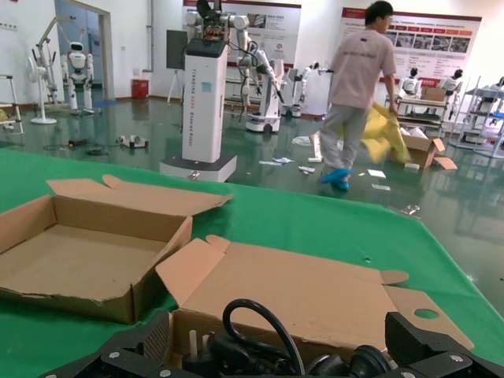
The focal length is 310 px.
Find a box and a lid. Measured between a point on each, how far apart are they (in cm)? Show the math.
Box: pixel (81, 250), depth: about 45.9 cm
Lid: pixel (72, 188), depth: about 56.9 cm
Offset across the image: about 12.1 cm
Depth offset = 56.9 - 45.9 = 11.0 cm
Distance = sqrt(offset across the image^2 + depth offset^2) = sqrt(12.1^2 + 11.0^2) = 16.4 cm
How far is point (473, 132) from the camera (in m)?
5.48
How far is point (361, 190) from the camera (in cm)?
327.0
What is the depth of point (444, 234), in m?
2.55
